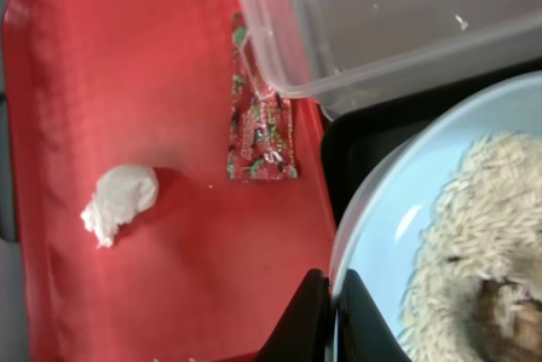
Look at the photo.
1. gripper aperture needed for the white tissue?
around 3.9 centimetres
